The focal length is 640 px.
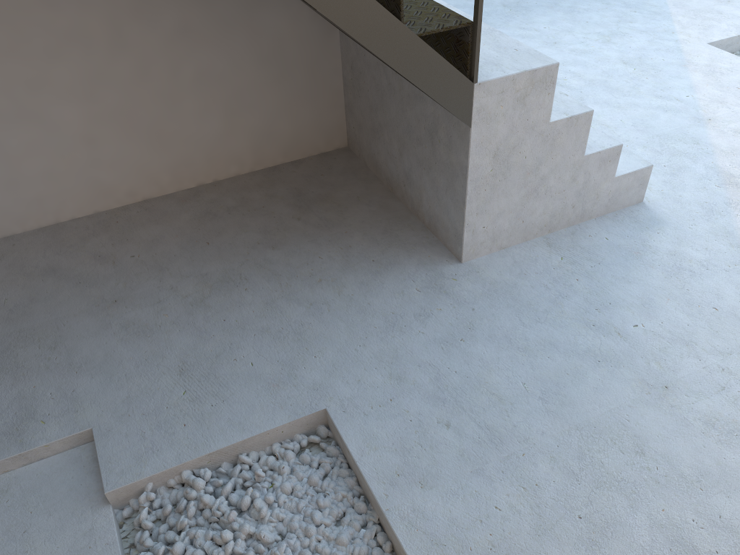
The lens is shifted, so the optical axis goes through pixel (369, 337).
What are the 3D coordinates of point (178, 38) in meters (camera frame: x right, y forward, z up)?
(-0.80, 2.67, 1.25)

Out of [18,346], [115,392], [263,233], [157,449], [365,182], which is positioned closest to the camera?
[157,449]

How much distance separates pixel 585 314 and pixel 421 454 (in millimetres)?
872

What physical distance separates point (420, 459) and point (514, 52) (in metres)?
1.46

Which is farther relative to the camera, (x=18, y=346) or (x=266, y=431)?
(x=18, y=346)

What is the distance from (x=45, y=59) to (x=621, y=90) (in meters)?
2.98

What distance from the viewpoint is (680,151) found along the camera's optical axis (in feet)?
10.3

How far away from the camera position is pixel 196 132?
2.95m

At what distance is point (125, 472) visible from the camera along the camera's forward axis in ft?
6.30

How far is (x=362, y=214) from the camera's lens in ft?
9.43

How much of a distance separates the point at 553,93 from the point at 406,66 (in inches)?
24.3

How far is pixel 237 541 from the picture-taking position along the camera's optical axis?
1796mm

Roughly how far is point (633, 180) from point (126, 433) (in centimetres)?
225

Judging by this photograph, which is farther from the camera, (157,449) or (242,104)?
(242,104)

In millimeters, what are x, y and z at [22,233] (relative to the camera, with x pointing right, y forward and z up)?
(-1575, 2888, 474)

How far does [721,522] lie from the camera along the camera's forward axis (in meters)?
1.72

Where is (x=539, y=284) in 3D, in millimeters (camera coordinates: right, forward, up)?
(655, 2467, 207)

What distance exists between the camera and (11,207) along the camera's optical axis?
9.20 ft

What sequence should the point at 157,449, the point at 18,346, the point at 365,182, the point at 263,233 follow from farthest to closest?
the point at 365,182 → the point at 263,233 → the point at 18,346 → the point at 157,449

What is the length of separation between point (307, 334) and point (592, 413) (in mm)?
1011

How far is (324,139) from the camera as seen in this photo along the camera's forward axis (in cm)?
326

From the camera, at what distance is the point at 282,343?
7.53 ft

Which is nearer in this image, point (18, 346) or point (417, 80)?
point (417, 80)
